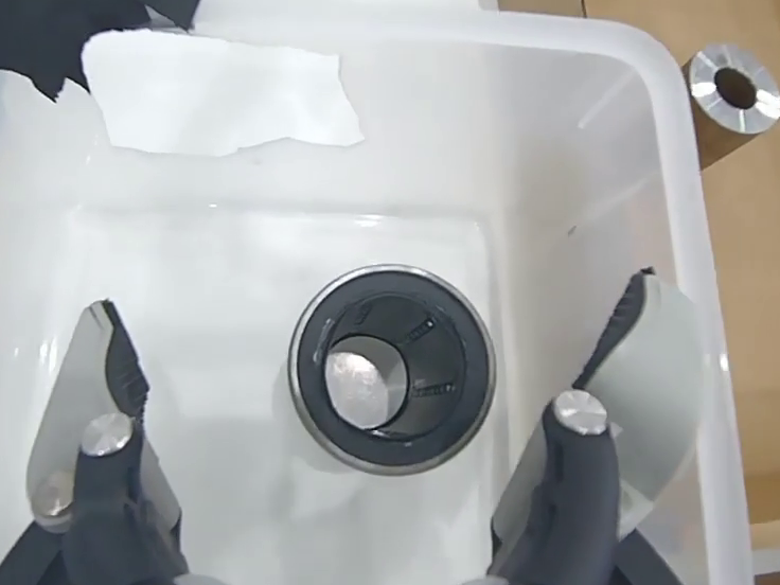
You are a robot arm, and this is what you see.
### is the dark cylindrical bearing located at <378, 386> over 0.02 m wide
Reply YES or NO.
YES

